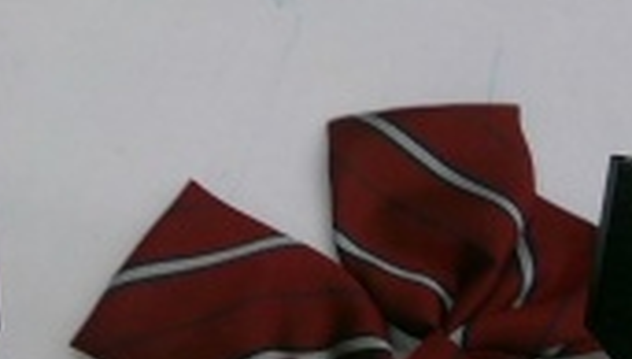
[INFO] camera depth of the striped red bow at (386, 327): 22.3 cm.
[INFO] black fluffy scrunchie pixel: No black fluffy scrunchie in this image.
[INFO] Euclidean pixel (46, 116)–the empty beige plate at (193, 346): No empty beige plate in this image.
